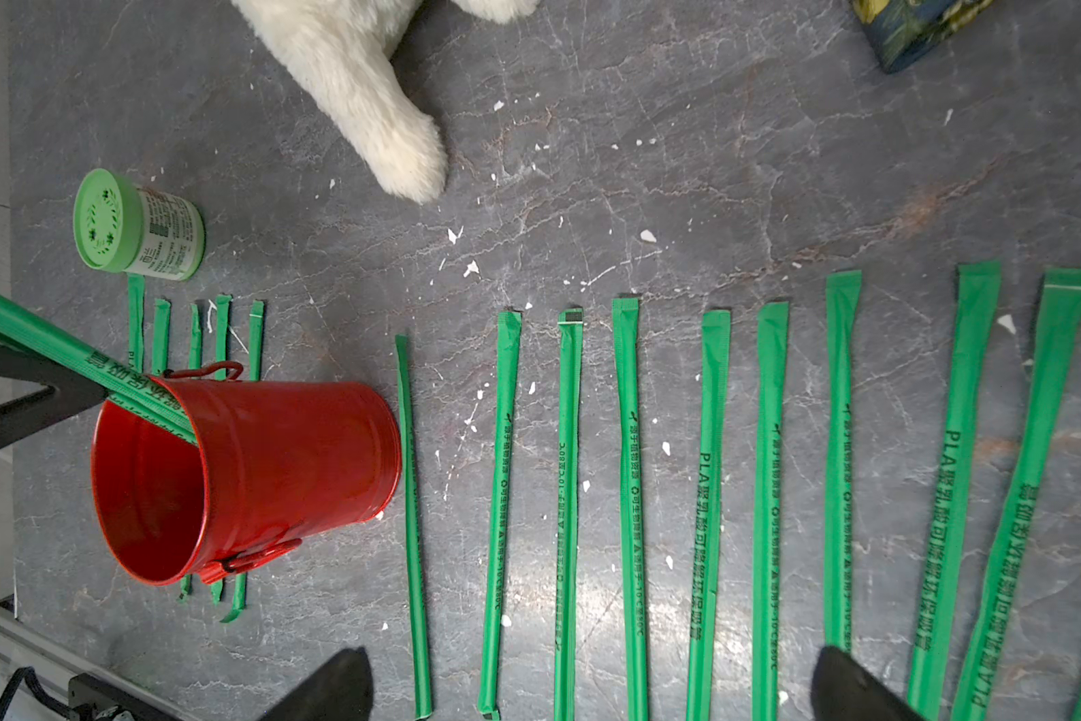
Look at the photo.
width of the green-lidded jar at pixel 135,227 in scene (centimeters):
6.1
